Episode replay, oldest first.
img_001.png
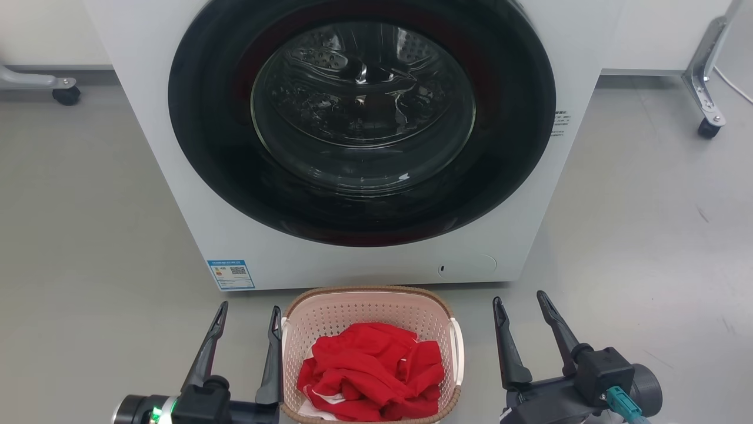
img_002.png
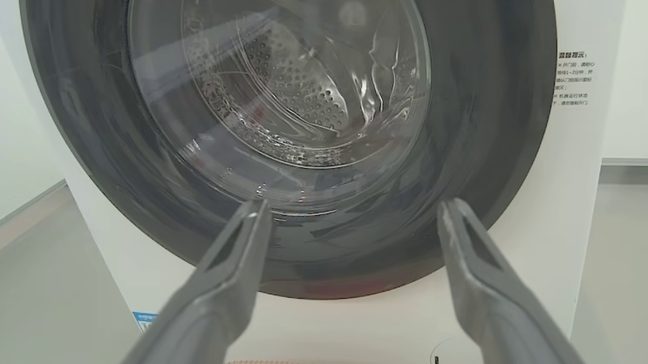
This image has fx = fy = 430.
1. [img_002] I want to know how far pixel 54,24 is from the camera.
About 0.436 meters.
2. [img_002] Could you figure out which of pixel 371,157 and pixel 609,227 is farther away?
Pixel 609,227.
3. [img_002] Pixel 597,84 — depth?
About 0.349 meters.
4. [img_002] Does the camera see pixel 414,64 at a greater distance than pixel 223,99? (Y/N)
N.
